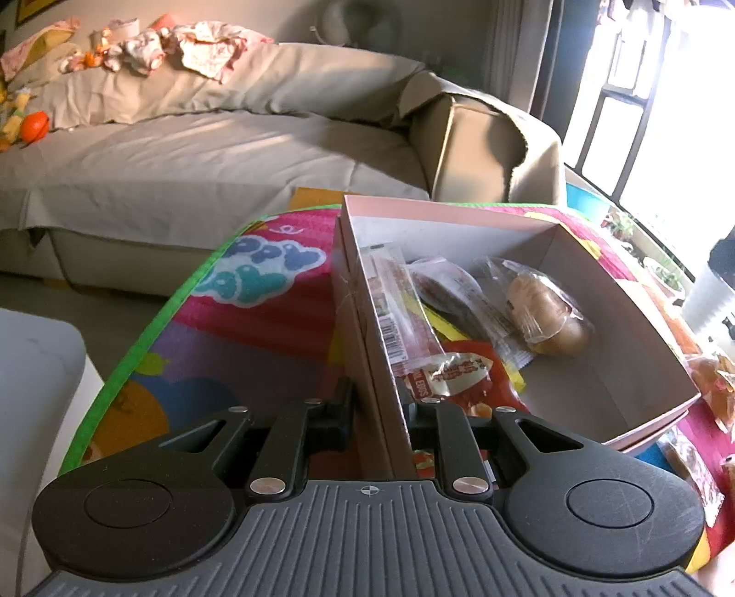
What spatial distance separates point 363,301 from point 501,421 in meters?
0.083

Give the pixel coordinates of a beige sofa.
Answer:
(193, 151)

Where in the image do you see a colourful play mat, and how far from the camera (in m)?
(257, 316), 0.209 m

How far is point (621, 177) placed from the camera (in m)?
2.172

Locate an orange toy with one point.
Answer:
[34,126]

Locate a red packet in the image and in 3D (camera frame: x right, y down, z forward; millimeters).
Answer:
(454,372), at (39, 31, 153)

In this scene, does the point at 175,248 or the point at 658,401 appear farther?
the point at 175,248

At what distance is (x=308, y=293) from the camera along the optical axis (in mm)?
234

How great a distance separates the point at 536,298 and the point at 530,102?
92.0 cm

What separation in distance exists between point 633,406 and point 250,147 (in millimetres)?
812

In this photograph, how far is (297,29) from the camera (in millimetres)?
979

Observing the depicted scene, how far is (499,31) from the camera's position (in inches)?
30.19

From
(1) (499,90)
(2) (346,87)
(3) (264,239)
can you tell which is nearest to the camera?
(3) (264,239)

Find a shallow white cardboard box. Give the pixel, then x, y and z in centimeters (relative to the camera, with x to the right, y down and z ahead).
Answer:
[464, 229], at (7.1, -5.6, 24.7)

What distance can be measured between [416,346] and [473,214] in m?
0.129

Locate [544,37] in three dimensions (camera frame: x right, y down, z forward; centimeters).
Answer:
(50.3, -76.8, 66.4)

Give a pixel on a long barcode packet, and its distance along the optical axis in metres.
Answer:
[394, 308], 0.185 metres

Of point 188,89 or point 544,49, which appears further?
point 188,89

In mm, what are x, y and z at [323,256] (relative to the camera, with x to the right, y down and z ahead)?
(-37, -38, 270)

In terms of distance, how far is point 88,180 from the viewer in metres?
0.569

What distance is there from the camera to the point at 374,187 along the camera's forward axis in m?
0.649

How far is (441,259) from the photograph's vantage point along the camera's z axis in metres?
0.245

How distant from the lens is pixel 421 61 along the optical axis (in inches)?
39.35
